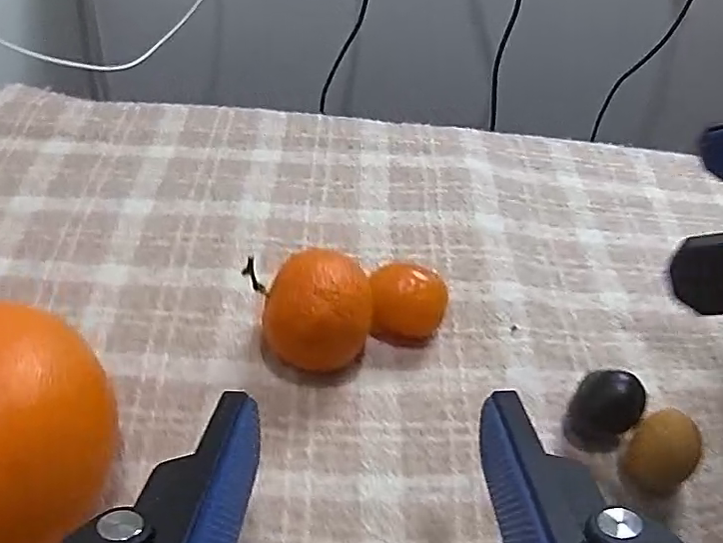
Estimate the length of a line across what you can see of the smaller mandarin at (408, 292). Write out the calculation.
Physical span ≈ 2.8 cm
Endpoints: (408, 262), (408, 345)
Span in pixels = 345 - 262 = 83 px
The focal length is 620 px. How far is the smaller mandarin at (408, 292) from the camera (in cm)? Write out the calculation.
Depth = focal length * physical span / span in pixels = 620 * 2.8 / 83 = 20.9 cm
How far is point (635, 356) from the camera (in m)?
0.21
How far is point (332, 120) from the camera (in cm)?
29.5
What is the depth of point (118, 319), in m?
0.20
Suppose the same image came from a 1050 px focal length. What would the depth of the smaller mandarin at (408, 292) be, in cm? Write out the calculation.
Depth = focal length * physical span / span in pixels = 1050 * 2.8 / 83 = 35.4 cm
